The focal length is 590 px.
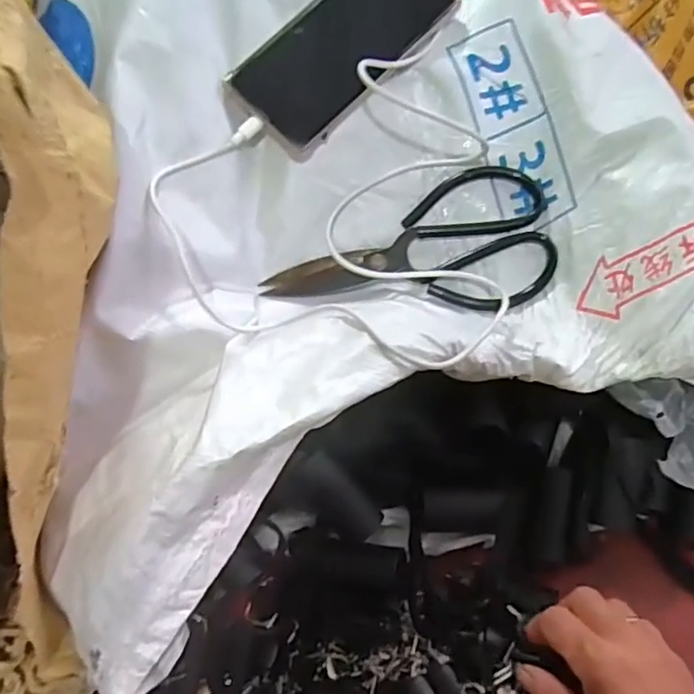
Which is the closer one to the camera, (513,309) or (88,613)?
(88,613)

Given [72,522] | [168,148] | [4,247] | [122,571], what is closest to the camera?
[4,247]

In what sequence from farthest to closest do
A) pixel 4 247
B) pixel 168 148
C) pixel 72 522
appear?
pixel 168 148 > pixel 72 522 > pixel 4 247

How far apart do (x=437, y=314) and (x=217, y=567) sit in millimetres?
200

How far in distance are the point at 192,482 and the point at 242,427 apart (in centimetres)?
3.6

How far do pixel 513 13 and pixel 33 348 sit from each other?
388 mm

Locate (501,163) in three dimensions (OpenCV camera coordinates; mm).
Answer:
(110, -131, 424)

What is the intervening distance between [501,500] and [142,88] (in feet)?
1.18

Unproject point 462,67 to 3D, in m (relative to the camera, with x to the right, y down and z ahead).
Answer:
(0.081, -0.197, 0.419)

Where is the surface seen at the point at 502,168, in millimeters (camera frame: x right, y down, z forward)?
(111, -128, 424)

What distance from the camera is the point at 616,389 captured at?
388 millimetres

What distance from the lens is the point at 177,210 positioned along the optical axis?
1.285 feet

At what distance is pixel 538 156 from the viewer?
0.42 m

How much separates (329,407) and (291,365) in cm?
4.0

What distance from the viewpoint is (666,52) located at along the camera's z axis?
494mm

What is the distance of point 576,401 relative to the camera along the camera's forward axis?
397 millimetres

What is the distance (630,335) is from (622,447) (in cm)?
7.3

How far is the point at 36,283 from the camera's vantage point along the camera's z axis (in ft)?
0.80

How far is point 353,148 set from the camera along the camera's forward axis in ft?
1.37

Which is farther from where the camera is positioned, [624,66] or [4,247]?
[624,66]

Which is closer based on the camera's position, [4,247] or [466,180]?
[4,247]

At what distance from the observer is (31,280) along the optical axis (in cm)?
24.0

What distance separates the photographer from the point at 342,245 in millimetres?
428
